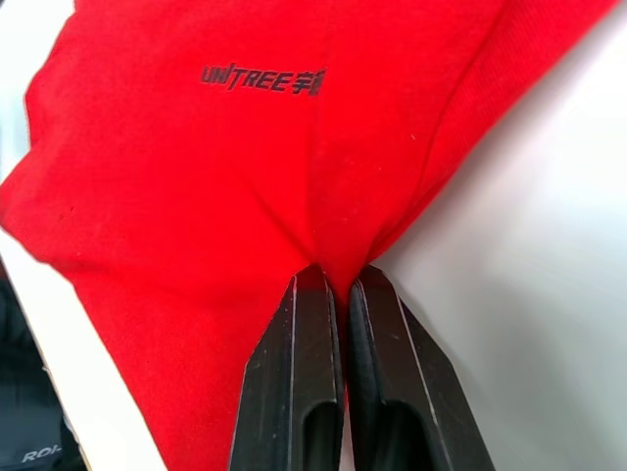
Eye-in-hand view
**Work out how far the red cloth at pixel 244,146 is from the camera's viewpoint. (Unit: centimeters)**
12.0 cm

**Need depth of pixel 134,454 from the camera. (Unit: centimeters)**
13.0 cm

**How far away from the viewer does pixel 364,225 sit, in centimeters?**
8.2 cm

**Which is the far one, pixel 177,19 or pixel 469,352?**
Pixel 177,19

